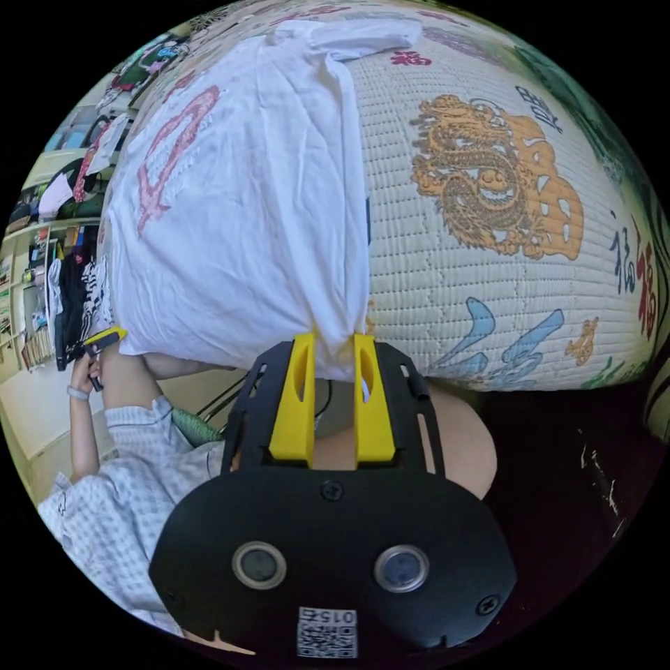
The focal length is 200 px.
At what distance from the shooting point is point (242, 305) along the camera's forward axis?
222mm

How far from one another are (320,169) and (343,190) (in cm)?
3.5

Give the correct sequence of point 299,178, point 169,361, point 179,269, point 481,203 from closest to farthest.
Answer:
point 481,203 → point 299,178 → point 179,269 → point 169,361

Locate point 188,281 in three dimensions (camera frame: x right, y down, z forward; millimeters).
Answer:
(-215, -87, 238)

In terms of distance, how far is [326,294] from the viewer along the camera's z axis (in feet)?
0.61

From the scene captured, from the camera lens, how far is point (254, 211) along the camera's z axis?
7.07 inches

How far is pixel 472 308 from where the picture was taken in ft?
0.49

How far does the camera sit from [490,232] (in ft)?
0.40

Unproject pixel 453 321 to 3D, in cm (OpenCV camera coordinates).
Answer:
(10.9, -1.7, 15.8)

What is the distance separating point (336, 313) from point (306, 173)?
0.15 meters

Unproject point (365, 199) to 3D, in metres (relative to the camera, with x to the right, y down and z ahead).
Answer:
(0.029, -0.126, 0.149)

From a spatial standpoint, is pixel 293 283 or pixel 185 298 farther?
pixel 185 298

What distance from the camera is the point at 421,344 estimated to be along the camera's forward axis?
17.5 centimetres

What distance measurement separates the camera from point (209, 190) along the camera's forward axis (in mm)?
185

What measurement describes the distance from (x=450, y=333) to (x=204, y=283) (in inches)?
11.75

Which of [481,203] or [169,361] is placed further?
[169,361]

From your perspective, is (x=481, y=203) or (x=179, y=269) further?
(x=179, y=269)

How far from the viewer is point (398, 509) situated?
39 mm

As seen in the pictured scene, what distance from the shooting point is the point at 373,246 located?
160 millimetres

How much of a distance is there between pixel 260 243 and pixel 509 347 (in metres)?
0.28

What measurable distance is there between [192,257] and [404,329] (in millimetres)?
288

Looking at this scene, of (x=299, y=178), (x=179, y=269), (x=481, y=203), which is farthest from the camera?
(x=179, y=269)

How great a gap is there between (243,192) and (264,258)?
0.09 m
